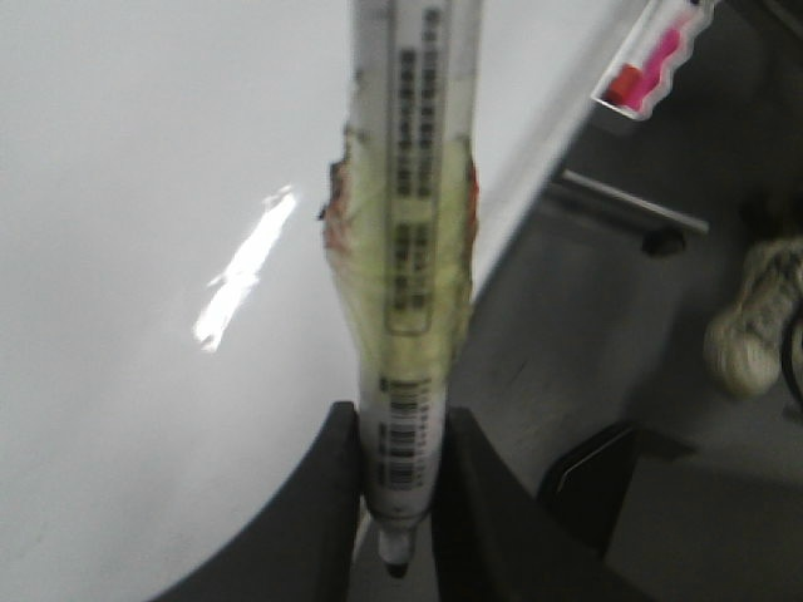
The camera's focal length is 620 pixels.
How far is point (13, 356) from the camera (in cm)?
20.8
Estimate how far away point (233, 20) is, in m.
0.240
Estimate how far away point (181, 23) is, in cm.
23.9
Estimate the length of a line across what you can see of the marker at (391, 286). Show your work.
True size ~ 1.8 cm
Edge pixels: (335, 285), (470, 288)
Apparent size = sqrt((470 - 335)**2 + (288 - 285)**2) = 135 px
